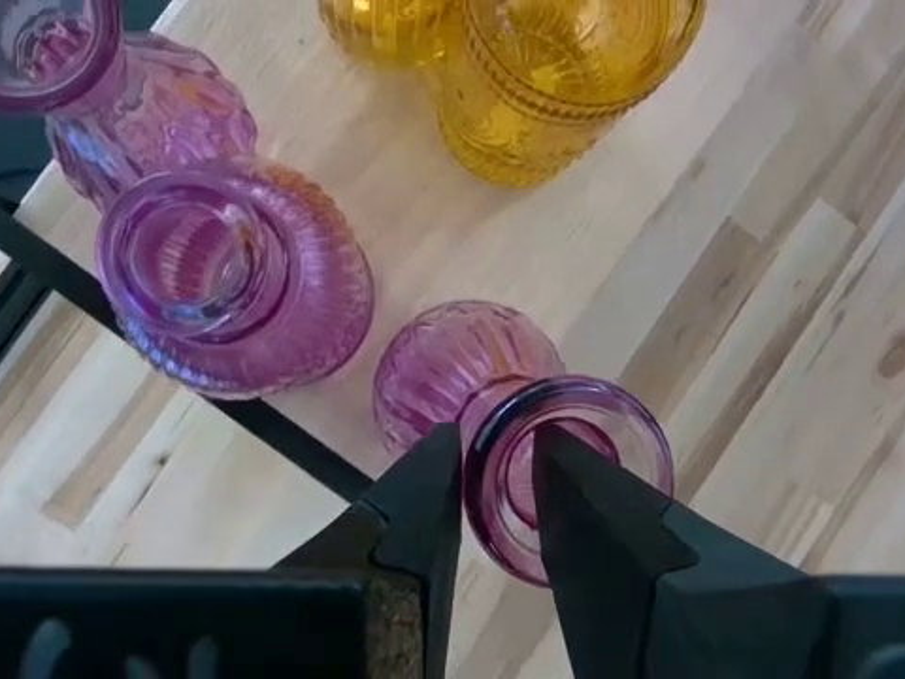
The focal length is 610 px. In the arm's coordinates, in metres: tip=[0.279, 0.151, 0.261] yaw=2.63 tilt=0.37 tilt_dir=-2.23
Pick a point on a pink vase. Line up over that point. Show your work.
Pink vase: at (78, 57)
Where the gripper would land: (442, 384)
Error right in the picture ≈ -0.088 m
Error up in the picture ≈ 0.081 m
Picture right, in the arm's axes = (cos(yaw), sin(yaw)) = (cos(2.63), sin(2.63)) = (-0.872, 0.490)
Picture up, in the arm's axes = (-sin(yaw), cos(yaw)) = (-0.490, -0.872)
Move = error right · picture right + error up · picture up = -0.088 · (-0.872, 0.490) + 0.081 · (-0.490, -0.872) = (0.037, -0.114) m
New position = tip + move = (0.279, 0.151) + (0.037, -0.114) = (0.316, 0.037) m
Length of the move = √(0.037² + (-0.114)²) = 0.120 m
Lined up before the move (within 0.02 m)? 0.120 ≥ 0.02, so no
